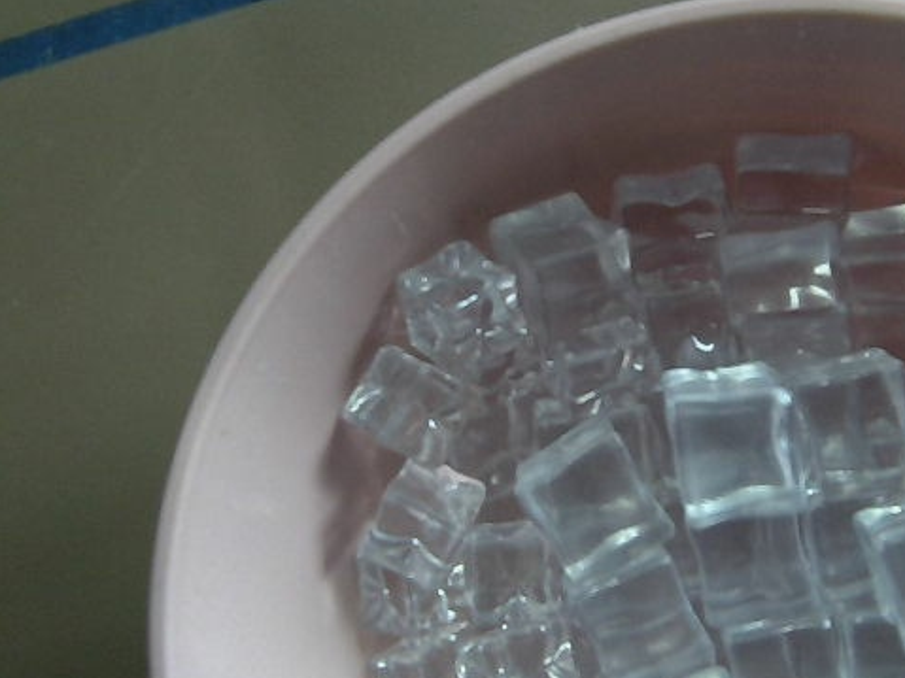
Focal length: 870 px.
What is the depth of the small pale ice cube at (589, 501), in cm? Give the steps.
Physical size ≈ 2.7 cm
Edge pixels: (555, 443), (623, 559)
Size in the image = √((623 − 555)² + (559 − 443)²) = 134 px
Distance = focal length × physical size / size in the image = 870 × 2.7 / 134 = 17.5 cm
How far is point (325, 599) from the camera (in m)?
0.182
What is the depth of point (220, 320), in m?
0.239
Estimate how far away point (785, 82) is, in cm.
15.3
